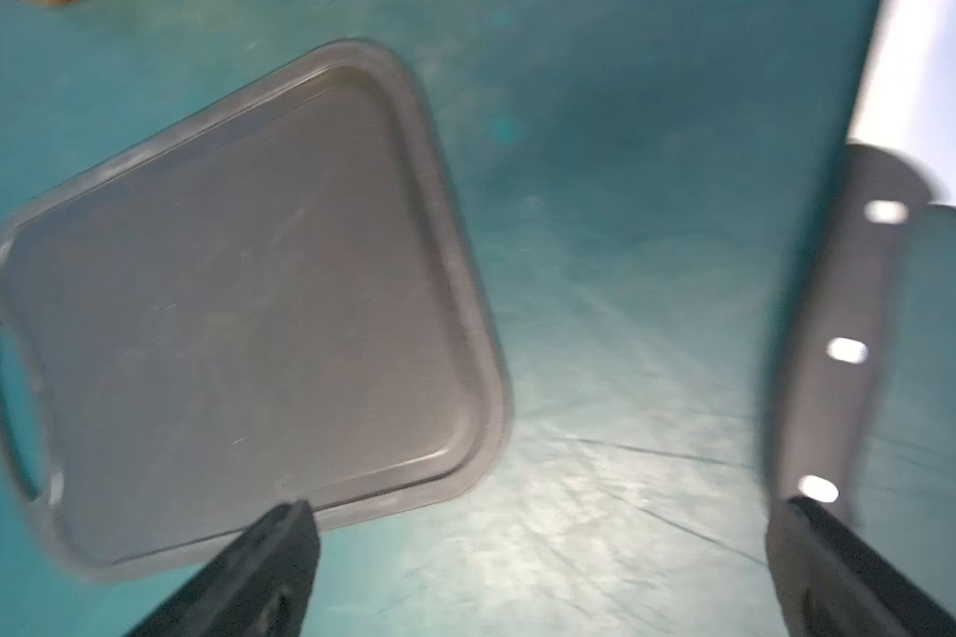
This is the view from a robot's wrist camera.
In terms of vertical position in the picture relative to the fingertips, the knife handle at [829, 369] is further up.
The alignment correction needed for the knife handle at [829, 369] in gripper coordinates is 4.3 in to the right and 0.9 in down.
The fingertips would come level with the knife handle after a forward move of 3.2 in.
